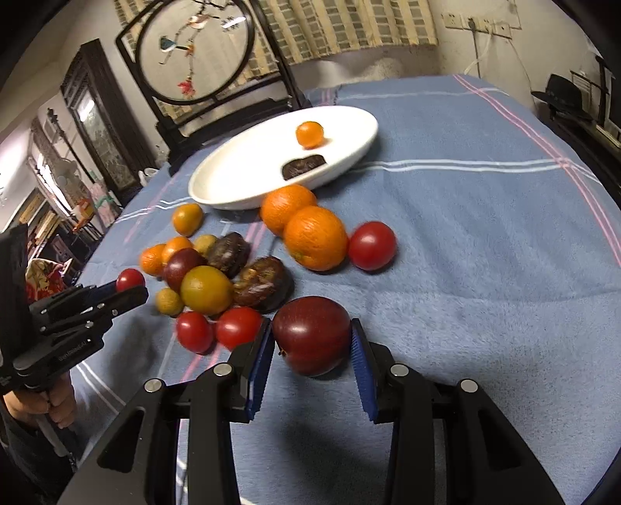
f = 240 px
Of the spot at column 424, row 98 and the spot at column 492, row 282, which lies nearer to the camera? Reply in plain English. The closer one is the spot at column 492, row 282.
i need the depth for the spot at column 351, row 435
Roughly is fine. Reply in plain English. Roughly 0.10 metres from the viewpoint.
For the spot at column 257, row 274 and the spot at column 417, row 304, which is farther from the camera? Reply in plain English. Farther: the spot at column 257, row 274
